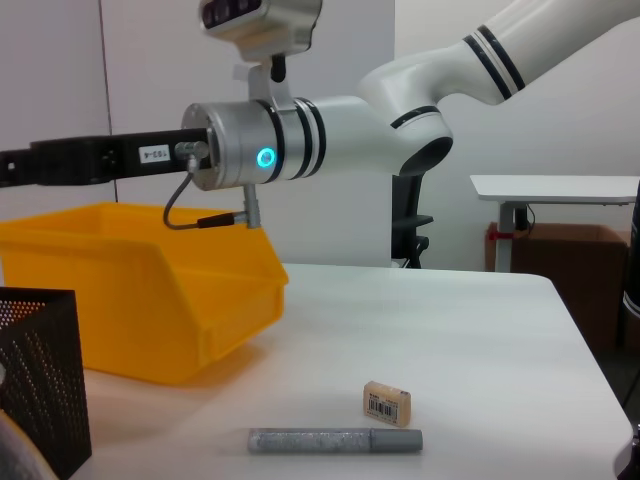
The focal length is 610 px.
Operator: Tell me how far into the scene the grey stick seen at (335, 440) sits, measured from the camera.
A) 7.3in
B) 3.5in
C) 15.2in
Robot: C) 15.2in
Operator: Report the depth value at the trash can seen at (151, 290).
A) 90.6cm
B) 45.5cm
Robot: B) 45.5cm
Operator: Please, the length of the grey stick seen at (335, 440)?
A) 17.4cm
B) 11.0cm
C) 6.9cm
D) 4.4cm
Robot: B) 11.0cm
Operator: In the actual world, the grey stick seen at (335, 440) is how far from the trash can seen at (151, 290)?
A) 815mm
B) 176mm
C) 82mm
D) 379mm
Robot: B) 176mm
